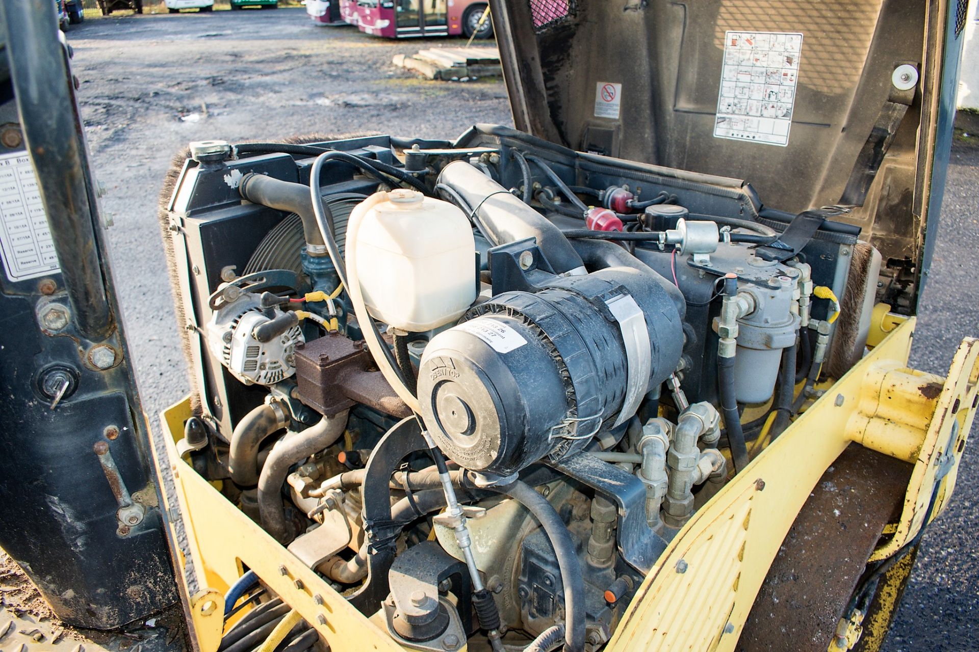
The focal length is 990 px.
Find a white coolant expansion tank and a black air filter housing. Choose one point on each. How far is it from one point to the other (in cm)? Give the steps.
White coolant expansion tank: pixel (412, 259), depth ≈ 128.6 cm
Black air filter housing: pixel (547, 368), depth ≈ 117.5 cm
Offset in the image plane ≈ 21.7 cm
Depth offset = 128.6 − 117.5 = 11.1 cm
Straight-line distance = √(offset in the image plane² + depth offset²) = √(21.7² + 11.1²) = 24.4 cm
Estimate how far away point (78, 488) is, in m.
1.275
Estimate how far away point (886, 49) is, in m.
1.915
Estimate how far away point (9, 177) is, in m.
1.129
